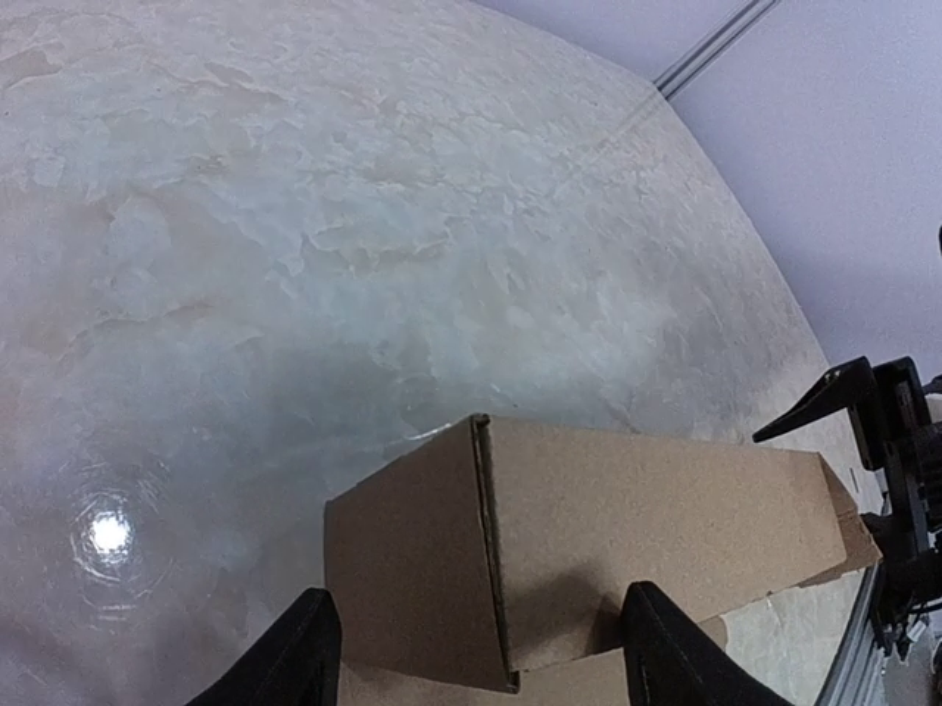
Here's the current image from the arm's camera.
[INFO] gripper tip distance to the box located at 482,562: 1.6 centimeters.
